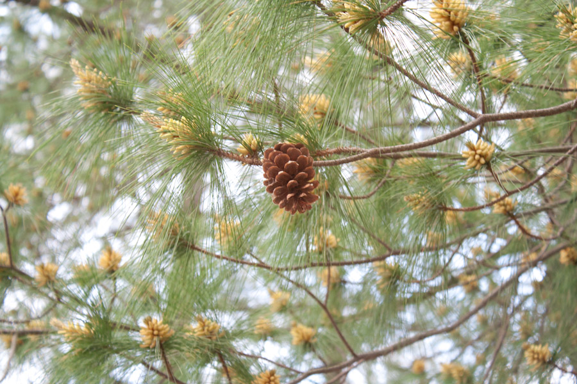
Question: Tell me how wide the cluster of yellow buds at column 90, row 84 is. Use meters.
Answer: about 0.034 m

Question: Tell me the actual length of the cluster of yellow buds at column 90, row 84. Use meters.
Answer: about 0.055 m

